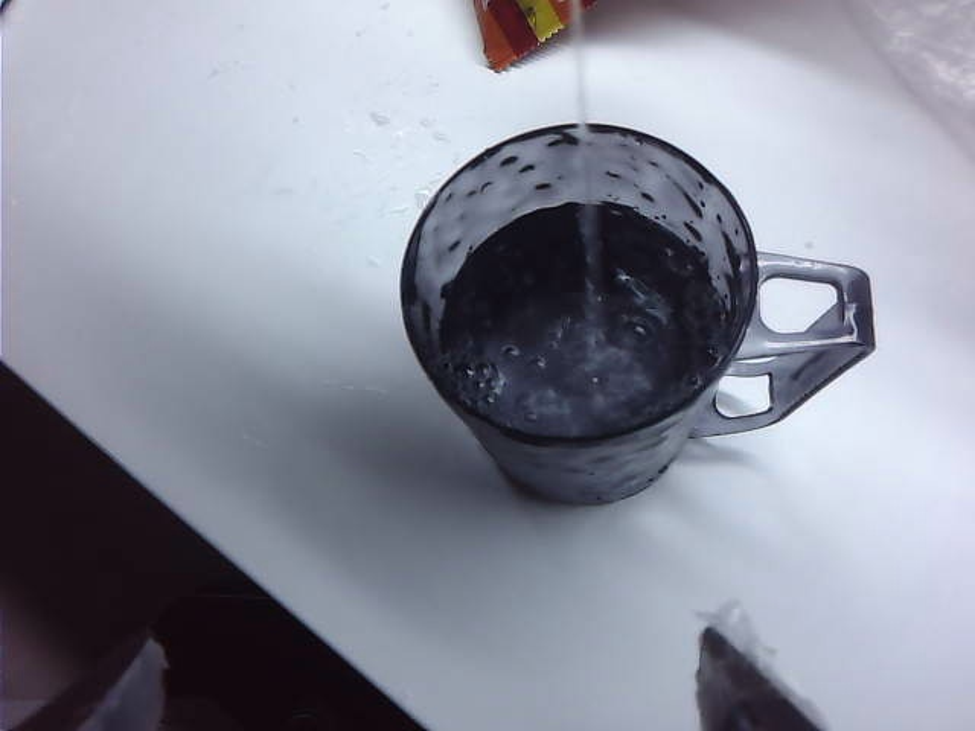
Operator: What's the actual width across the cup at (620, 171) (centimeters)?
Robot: 7.4 centimeters
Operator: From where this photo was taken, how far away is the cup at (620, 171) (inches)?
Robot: 6.8 inches
